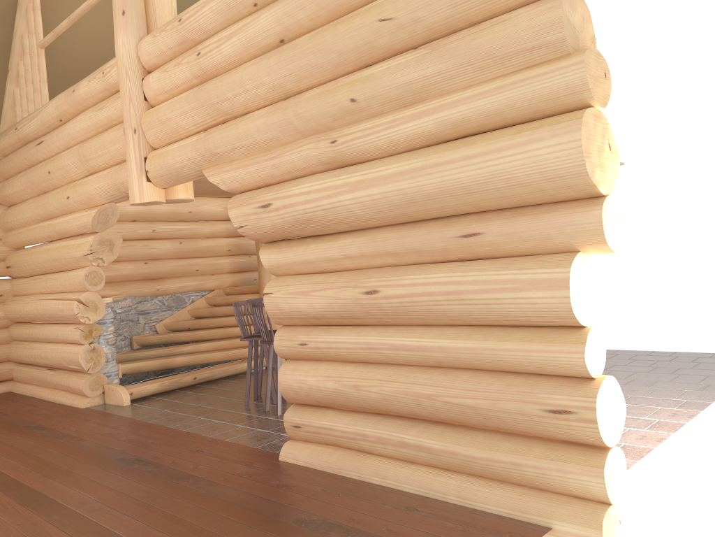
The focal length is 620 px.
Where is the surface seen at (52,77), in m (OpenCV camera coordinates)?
(-5.33, -3.33, 10.83)

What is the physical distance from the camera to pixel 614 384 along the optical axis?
3.74 meters

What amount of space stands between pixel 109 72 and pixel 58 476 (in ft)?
15.6

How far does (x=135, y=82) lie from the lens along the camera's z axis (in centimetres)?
709

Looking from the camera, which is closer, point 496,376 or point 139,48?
point 496,376

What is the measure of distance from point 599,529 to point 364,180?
275 cm

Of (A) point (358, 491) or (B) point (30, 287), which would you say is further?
(B) point (30, 287)

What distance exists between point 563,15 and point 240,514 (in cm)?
384

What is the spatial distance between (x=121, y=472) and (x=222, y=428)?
141 centimetres

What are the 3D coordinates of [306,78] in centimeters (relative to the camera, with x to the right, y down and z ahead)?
(-42, -159, 519)

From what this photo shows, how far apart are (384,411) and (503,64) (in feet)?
8.62

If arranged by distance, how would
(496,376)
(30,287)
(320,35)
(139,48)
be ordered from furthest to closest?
(30,287) → (139,48) → (320,35) → (496,376)

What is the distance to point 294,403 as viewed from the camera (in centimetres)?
561

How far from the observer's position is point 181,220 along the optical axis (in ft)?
37.2

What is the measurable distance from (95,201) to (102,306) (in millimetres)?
1610

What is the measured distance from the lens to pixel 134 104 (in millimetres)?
7090

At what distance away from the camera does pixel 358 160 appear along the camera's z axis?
4.90m

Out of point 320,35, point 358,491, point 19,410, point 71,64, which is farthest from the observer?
point 71,64

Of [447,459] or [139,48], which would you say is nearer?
[447,459]

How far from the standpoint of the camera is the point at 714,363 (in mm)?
7936

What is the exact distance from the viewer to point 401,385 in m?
4.55

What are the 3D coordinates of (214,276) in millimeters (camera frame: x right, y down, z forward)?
(-2716, 152, 11719)

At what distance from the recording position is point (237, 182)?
19.5 ft
